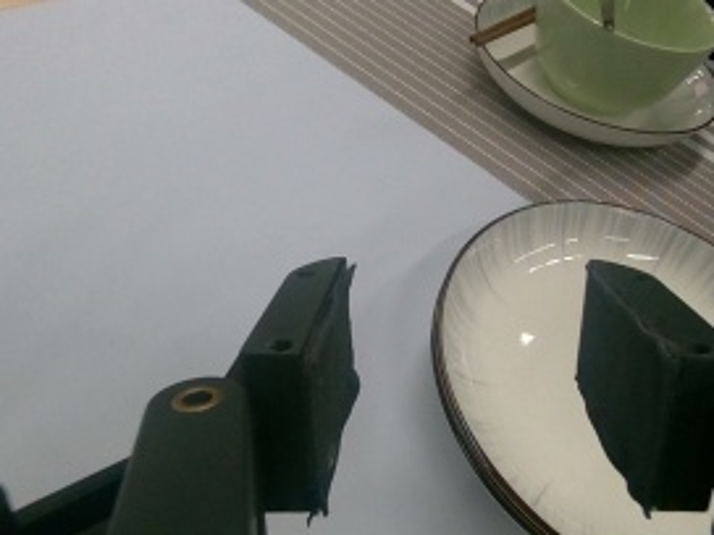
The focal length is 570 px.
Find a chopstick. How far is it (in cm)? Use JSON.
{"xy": [510, 24], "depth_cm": 38.2}
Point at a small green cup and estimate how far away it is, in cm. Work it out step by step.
Location: (612, 69)
Opposite edges: (539, 57), (704, 57)
Size in pixels = 704 - 539 = 165 px
Real size: about 10.0 cm
Distance = focal length * real size / size in pixels = 570 * 10.0 / 165 = 34.5 cm
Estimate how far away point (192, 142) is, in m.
0.300
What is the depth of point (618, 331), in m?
0.092
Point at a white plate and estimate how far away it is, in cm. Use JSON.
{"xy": [513, 287], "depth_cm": 26.2}
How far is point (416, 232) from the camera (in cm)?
29.7
